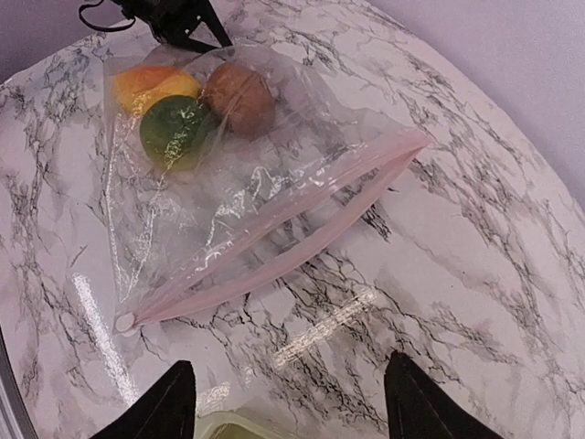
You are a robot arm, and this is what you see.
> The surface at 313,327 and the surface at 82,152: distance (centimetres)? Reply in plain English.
About 31.0 cm, straight-line.
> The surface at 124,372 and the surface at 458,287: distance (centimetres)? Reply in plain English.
About 30.9 cm, straight-line.
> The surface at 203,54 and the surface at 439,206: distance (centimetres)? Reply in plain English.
About 31.4 cm, straight-line.
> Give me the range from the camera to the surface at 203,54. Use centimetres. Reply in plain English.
That's 32.7 cm.
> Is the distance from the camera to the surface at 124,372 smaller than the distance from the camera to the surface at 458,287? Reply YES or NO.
YES.
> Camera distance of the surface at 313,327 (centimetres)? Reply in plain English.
24.5 cm.
